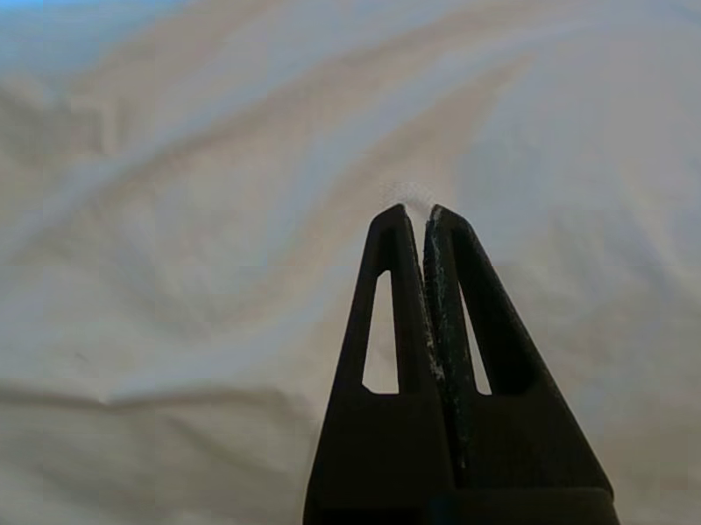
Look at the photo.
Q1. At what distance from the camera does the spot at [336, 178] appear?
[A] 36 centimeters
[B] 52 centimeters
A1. [A]

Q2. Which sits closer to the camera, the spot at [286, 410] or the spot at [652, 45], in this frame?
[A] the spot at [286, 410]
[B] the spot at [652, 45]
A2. [A]

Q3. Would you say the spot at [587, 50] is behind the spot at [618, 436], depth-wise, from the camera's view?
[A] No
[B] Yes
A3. [B]

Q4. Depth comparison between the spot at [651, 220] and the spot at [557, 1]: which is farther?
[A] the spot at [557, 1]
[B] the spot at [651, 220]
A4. [A]

